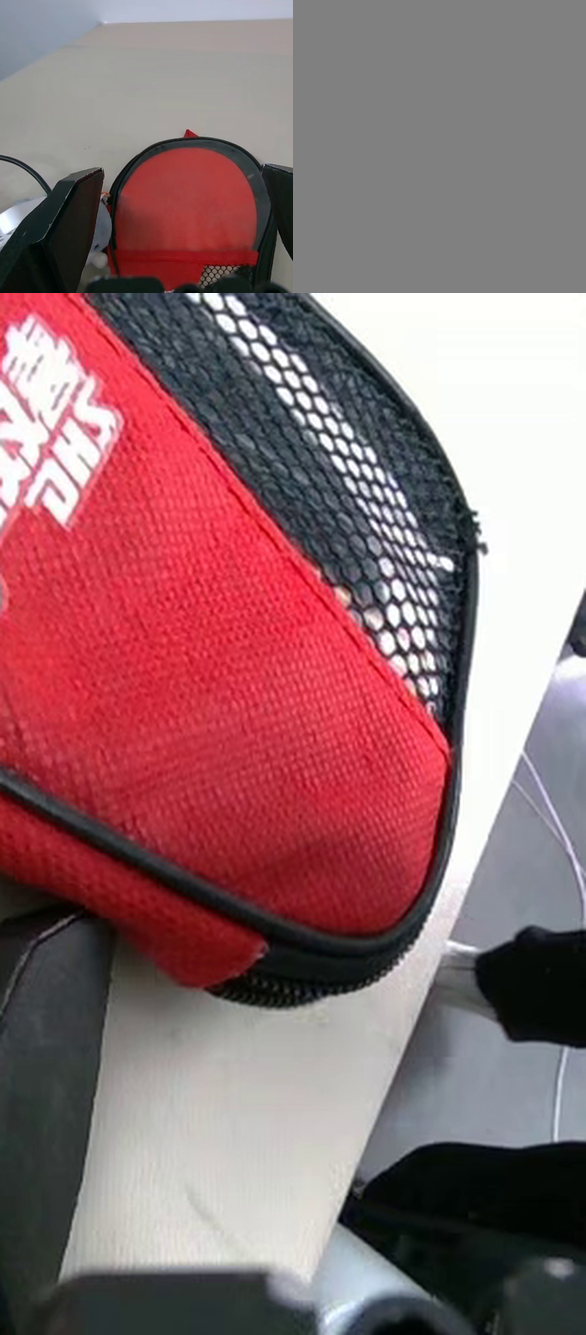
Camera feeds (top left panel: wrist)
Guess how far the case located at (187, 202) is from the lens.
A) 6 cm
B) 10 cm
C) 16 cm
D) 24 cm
D
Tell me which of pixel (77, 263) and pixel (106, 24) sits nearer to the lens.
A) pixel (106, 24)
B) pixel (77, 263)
B
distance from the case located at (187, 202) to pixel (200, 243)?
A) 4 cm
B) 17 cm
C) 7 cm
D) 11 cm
A
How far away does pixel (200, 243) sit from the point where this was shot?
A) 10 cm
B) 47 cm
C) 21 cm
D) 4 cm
C
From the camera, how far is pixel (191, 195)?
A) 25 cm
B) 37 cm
A
